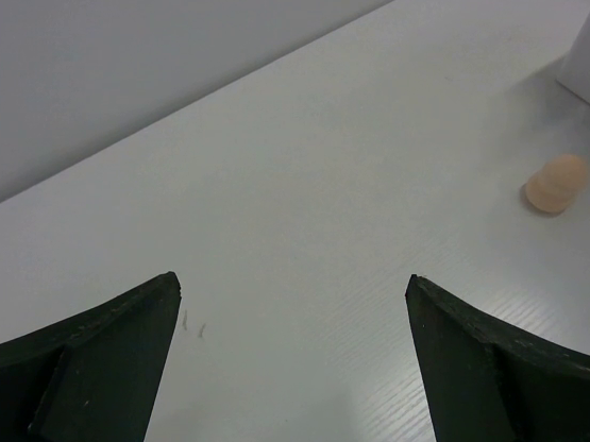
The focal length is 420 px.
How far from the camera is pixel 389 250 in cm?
35.2

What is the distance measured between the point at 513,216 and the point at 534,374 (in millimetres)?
333

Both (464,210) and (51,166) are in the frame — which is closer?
(464,210)

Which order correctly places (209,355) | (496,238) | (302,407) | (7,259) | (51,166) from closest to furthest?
(302,407), (209,355), (496,238), (7,259), (51,166)

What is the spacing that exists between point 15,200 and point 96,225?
0.09 m

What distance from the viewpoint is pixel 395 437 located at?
0.917ft

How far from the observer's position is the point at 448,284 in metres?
0.33

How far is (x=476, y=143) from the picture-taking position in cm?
40.2

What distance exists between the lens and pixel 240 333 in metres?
0.33

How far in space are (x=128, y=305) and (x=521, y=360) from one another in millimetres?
94

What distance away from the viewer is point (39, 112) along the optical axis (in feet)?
1.28

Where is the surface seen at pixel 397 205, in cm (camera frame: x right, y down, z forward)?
(9.2, -1.4, 37.4)

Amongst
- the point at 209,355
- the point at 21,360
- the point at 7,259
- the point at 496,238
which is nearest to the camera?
the point at 21,360

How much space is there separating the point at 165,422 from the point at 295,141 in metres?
0.27

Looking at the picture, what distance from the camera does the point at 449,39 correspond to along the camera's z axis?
481 millimetres

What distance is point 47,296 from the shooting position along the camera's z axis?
35.7 cm

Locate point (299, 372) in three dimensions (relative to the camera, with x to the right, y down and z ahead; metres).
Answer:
(0.003, 0.113, 0.307)

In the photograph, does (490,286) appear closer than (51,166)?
Yes

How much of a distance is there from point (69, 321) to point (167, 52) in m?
0.37

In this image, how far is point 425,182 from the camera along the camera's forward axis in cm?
38.4

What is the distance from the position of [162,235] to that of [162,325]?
256mm

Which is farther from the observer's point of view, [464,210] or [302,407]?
[464,210]

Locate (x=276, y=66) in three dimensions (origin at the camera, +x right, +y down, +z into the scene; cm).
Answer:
(-2.0, -17.5, 47.7)
